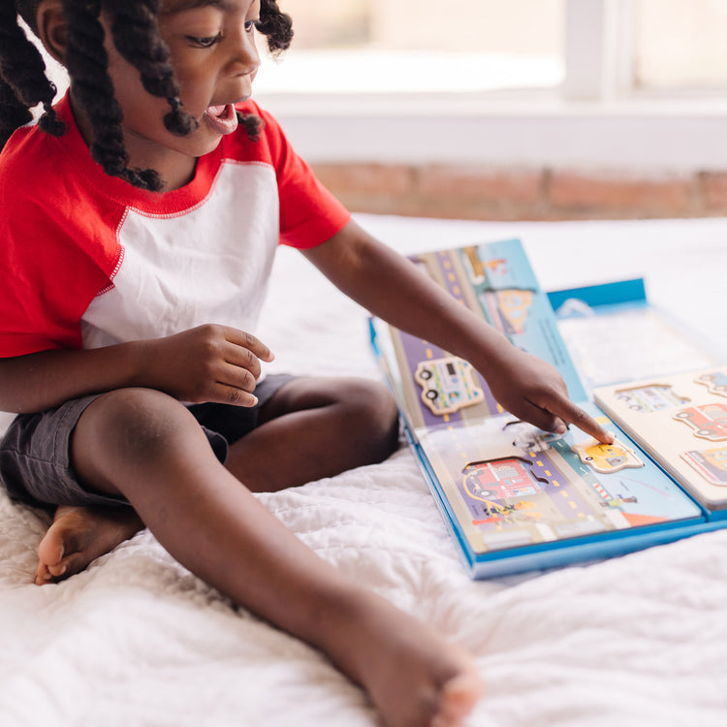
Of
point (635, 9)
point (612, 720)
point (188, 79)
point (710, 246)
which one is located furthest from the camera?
point (635, 9)

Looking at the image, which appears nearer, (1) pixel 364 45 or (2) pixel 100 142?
(2) pixel 100 142

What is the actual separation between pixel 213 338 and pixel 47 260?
0.49 feet

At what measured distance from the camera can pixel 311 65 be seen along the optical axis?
1890 mm

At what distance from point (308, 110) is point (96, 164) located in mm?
1155

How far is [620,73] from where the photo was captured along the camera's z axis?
1.61 meters

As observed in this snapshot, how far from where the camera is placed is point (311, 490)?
71 cm

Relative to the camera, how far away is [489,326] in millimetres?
804

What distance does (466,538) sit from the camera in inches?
22.7

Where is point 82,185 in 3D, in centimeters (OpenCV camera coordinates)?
(-23, -14, 67)

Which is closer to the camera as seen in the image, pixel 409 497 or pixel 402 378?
pixel 409 497

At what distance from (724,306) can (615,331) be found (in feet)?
0.54

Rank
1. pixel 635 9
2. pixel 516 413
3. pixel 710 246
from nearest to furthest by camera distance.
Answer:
pixel 516 413
pixel 710 246
pixel 635 9

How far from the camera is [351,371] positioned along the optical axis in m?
0.96

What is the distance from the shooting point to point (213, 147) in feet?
2.27

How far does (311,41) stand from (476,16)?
0.39m

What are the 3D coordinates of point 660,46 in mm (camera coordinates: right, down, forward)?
(580, -620, 1608)

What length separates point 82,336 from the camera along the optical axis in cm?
72

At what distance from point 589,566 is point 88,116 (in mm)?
492

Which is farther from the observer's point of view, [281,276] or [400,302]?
[281,276]

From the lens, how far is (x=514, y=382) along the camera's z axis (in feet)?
2.44

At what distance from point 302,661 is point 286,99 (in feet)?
5.15

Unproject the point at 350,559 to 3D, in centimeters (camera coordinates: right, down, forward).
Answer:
(-1, 14, 58)
